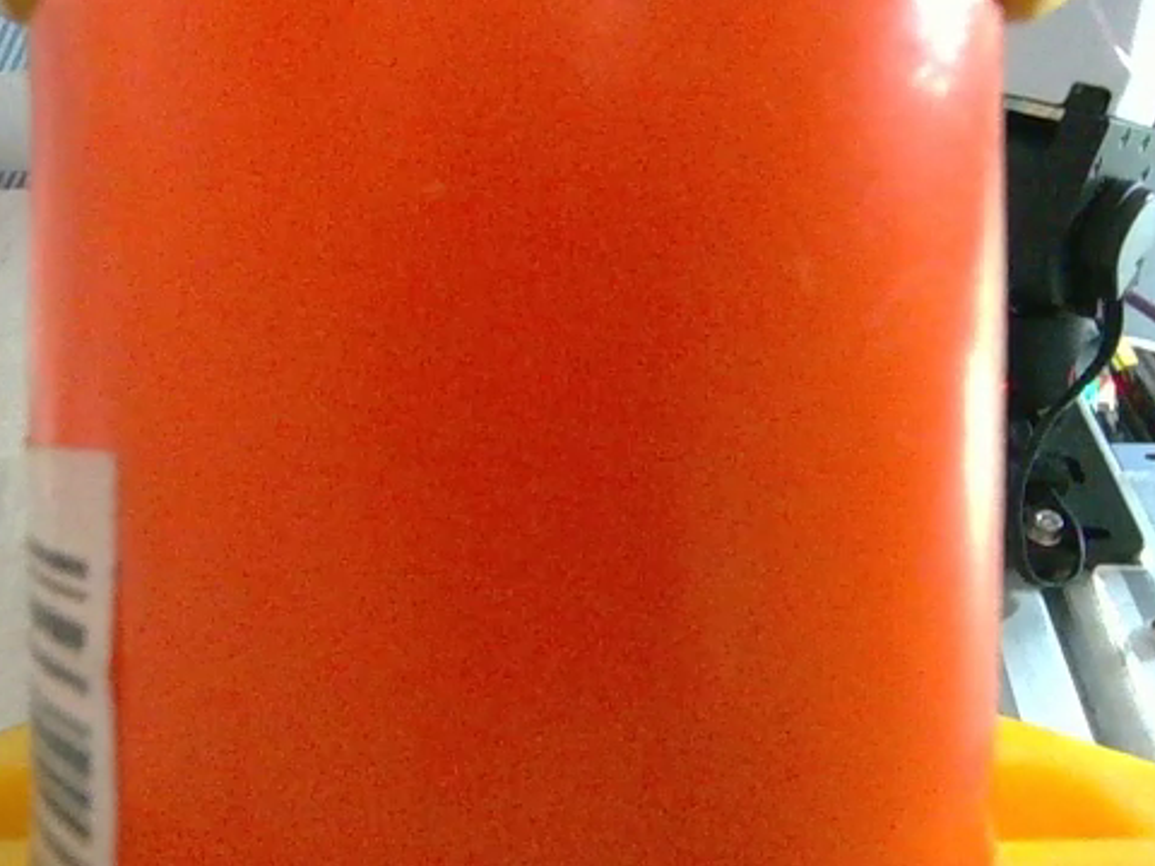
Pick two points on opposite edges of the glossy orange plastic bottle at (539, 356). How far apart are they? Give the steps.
Actual size ≈ 5.4 cm
Edges: (34, 356), (999, 356)
Apparent size = 999 − 34 = 965 px
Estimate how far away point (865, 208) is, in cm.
4.7
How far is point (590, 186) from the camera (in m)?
0.04
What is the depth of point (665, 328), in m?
0.04
